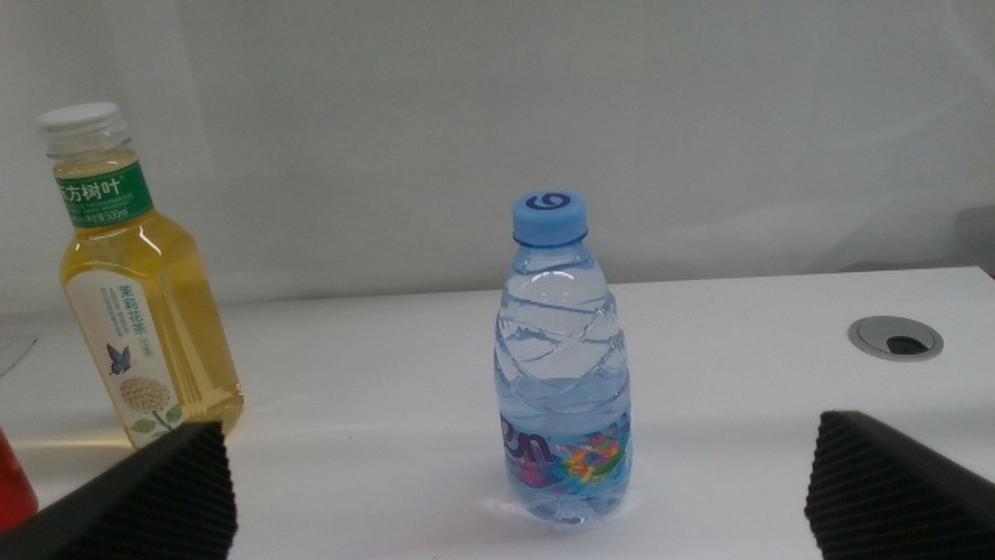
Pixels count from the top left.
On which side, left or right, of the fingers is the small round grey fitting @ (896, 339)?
Right
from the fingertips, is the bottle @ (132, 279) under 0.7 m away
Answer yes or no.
Yes
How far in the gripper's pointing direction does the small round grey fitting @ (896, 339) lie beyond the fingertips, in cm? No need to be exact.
Approximately 33 cm
